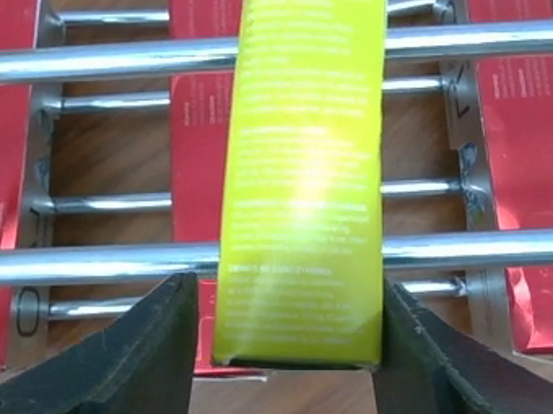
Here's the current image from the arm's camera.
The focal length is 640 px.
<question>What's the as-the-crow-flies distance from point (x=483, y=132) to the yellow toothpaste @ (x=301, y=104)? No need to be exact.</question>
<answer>I'd say 180 millimeters.</answer>
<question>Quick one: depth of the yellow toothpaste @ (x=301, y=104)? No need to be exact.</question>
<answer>I'd estimate 129 millimeters.</answer>
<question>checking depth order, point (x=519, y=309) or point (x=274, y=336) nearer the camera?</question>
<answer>Point (x=274, y=336) is the nearer one.</answer>
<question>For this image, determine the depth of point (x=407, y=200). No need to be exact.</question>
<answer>357 millimeters or so.</answer>
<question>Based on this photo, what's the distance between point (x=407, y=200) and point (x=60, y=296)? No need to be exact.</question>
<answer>Estimated: 197 millimeters.</answer>
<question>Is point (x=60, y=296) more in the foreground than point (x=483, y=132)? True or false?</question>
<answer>false</answer>
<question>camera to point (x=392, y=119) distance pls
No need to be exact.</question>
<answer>367 millimeters, roughly.</answer>
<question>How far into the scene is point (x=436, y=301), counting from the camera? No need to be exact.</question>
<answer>345 millimeters from the camera.</answer>
